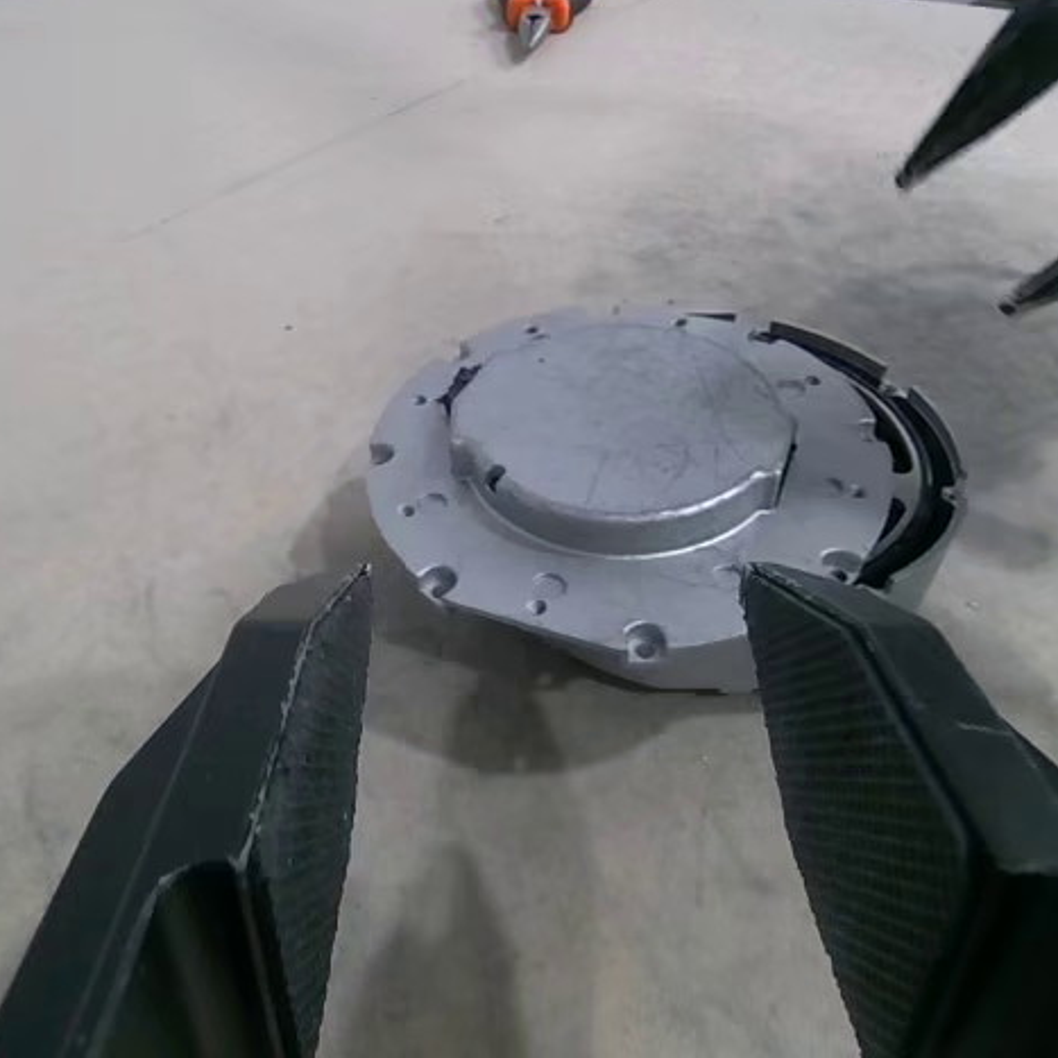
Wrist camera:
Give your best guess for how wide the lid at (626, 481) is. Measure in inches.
4.5 inches

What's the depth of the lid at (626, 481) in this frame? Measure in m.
0.156 metres

